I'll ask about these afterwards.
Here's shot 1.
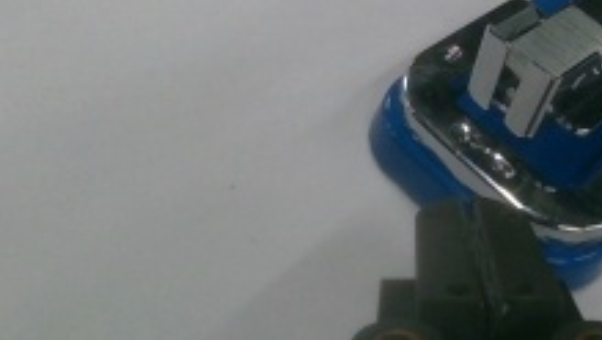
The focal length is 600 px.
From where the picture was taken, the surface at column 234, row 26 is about 6.0 in away.
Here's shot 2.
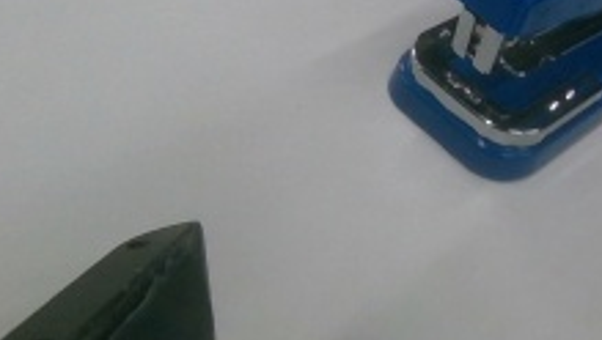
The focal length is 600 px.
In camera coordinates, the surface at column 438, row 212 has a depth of 6.6 in.
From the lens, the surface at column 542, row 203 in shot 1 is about 4.0 in away.
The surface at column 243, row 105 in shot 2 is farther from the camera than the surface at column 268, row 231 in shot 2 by 1.1 in.
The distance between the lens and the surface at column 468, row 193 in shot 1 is 4.3 in.
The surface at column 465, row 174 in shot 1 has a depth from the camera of 4.3 in.
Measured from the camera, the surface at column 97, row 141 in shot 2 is 7.2 in away.
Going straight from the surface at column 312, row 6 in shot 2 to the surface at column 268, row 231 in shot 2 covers 3.9 in.
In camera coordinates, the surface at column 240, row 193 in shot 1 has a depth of 4.9 in.
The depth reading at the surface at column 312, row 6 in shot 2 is 8.9 in.
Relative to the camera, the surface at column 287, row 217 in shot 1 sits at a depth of 4.7 in.
